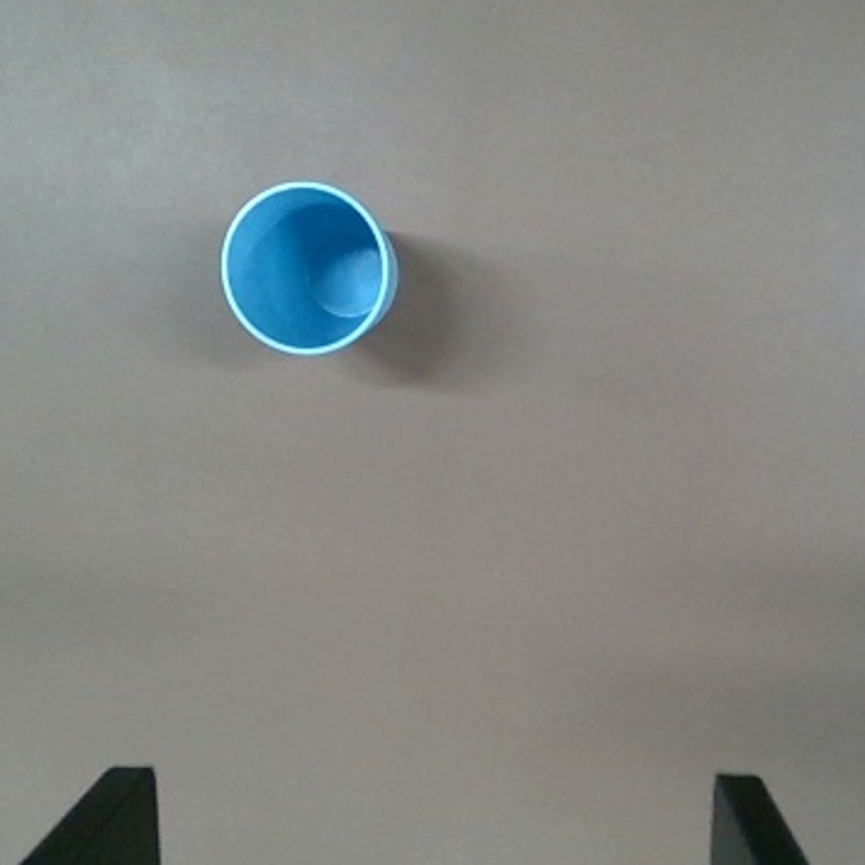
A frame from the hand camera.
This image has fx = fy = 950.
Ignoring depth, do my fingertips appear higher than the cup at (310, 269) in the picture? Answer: no
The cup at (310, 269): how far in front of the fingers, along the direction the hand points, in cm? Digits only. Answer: 38.9
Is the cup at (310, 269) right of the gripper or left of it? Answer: left
